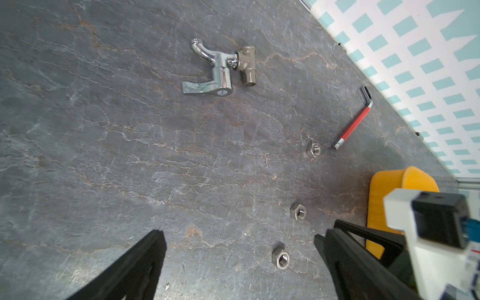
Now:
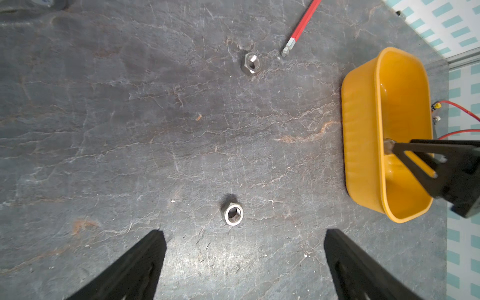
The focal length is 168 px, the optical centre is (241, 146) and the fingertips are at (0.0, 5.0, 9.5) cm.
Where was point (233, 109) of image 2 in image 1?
[295, 178]
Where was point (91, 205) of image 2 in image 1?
[201, 219]
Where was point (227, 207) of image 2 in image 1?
[279, 253]
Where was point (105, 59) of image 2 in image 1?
[235, 128]
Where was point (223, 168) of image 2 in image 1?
[280, 220]
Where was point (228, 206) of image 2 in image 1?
[280, 252]
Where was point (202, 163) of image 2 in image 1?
[268, 211]
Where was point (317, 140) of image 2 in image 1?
[347, 218]
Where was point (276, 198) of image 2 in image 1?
[311, 258]
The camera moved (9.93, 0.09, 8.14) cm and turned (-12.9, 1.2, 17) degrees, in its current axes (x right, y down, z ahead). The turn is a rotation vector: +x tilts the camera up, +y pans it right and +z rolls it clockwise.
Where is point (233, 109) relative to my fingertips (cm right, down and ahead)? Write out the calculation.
Same point in image 1: (295, 178)
Lens distortion: small
Corrected for the turn = (295, 178) rotated by (12.9, -1.2, -17) degrees = (292, 124)
Shift in x = 292 - 233 = 59 px
Pixels from centre = 292 - 241 = 51 px
Depth = (focal length * move right - pixels from centre * move ahead) / shift = (168 * 9.93 - 51 * 8.14) / 59 = (1668.24 - 415.14) / 59 = 1253.1 / 59 = 21.2 cm
Right of the camera ~ -1.0 cm
Down from the camera ~ -4.4 cm
Offset = (right, down, depth) - fingertips = (-1.0, -4.4, 21.2) - (0.0, 5.0, 9.5) = (-1.0, -9.4, 11.7) cm
Between the fingers? no
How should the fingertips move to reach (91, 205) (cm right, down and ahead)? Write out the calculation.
Same point in image 1: (201, 219)
Lens distortion: small
Corrected for the turn = (201, 219) rotated by (12.9, -1.2, -17) degrees = (217, 186)
Shift in x = 217 - 91 = 126 px
Pixels from centre = 217 - 241 = -24 px
Depth = (focal length * move right - pixels from centre * move ahead) / shift = (168 * 9.93 - (-24) * 8.14) / 126 = (1668.24 - (-195.36)) / 126 = 1863.6 / 126 = 14.8 cm
Right of the camera ~ -13.3 cm
Down from the camera ~ 4.9 cm
Offset = (right, down, depth) - fingertips = (-13.3, 4.9, 14.8) - (0.0, 5.0, 9.5) = (-13.3, -0.1, 5.3) cm
Between the fingers? no
